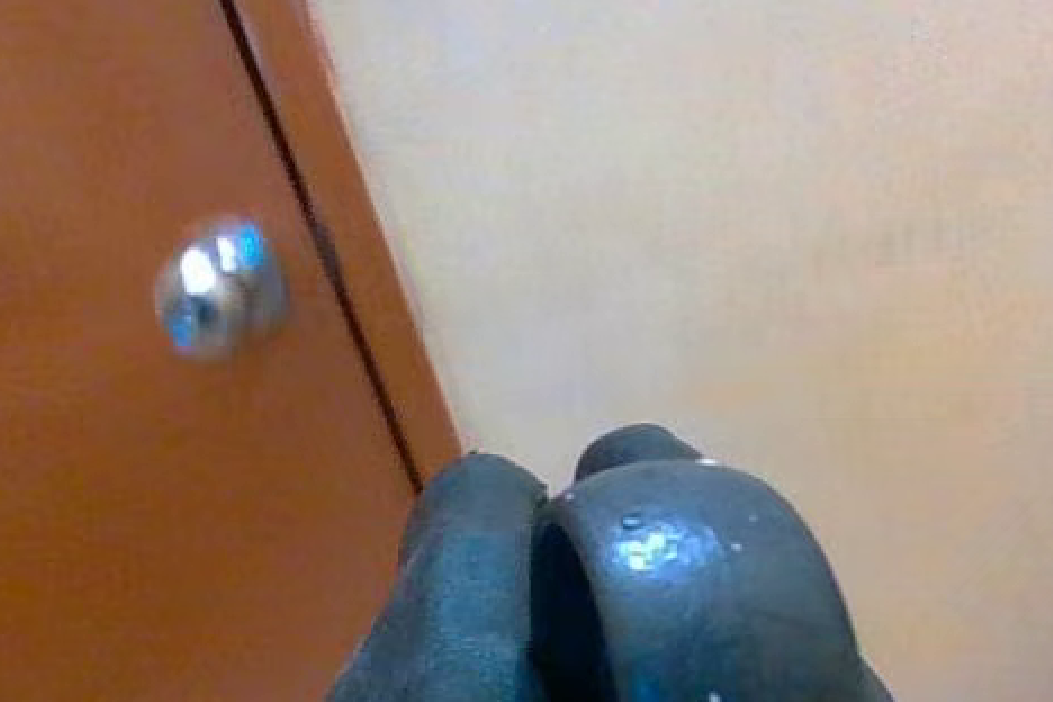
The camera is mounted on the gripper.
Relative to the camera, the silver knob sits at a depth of 0.557 m.
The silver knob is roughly 0.080 m across.
